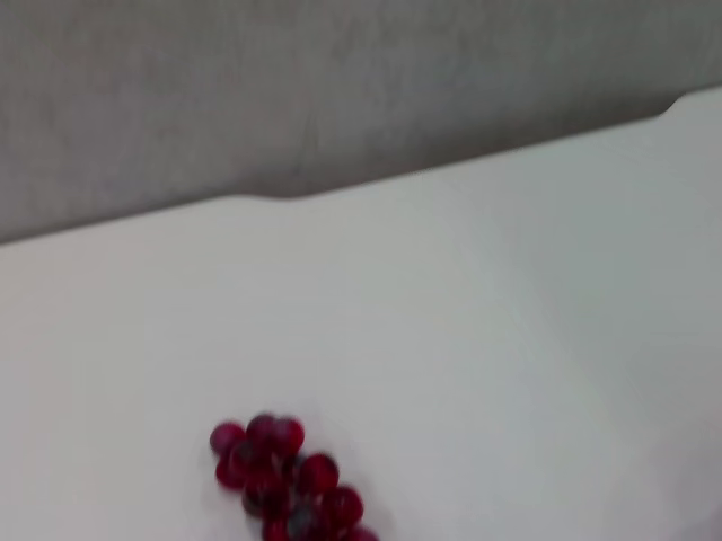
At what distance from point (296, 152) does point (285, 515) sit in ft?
0.877

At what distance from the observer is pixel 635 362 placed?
0.366m

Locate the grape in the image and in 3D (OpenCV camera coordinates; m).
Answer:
[283,472], at (-0.031, 0.089, 0.308)

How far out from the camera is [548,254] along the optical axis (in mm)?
431

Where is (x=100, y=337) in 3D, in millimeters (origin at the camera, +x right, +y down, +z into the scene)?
(-142, 36, 391)

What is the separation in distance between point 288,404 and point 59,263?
0.193m

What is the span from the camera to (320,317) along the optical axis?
397mm

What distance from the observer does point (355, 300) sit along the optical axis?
40.6cm

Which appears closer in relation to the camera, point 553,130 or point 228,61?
point 228,61

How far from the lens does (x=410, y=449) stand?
0.328 meters

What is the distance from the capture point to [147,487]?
31.9 centimetres

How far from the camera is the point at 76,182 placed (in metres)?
0.448

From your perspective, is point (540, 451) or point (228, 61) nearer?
point (540, 451)

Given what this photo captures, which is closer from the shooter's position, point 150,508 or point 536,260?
point 150,508

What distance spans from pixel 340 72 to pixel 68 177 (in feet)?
0.618

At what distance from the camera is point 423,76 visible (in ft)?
1.566

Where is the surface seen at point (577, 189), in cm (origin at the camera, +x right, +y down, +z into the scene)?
(15.6, -5.9, 48.3)

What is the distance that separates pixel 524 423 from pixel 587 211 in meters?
0.185
